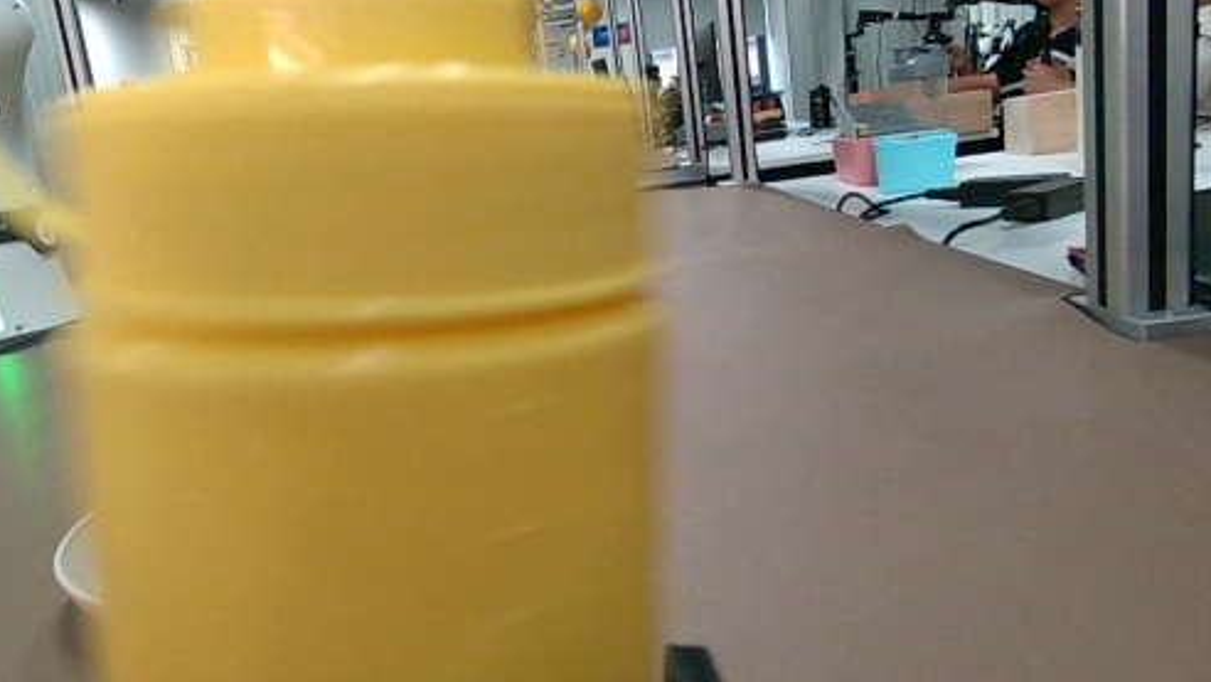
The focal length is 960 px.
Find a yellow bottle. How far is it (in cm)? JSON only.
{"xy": [365, 454], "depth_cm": 8.3}
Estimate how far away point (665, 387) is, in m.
0.553
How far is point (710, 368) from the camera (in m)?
0.581
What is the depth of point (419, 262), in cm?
8.2
